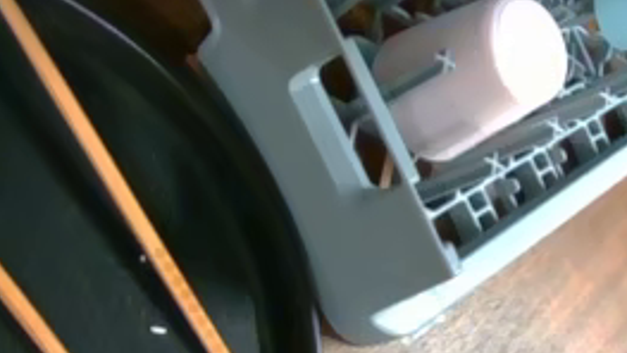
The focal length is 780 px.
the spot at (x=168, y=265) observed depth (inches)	14
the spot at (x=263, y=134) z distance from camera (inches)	15
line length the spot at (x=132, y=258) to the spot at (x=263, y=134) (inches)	3
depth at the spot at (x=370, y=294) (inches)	15
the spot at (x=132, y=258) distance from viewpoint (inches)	14
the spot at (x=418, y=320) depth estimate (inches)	16
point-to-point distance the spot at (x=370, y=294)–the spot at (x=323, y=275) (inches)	1
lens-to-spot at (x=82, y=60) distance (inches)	15
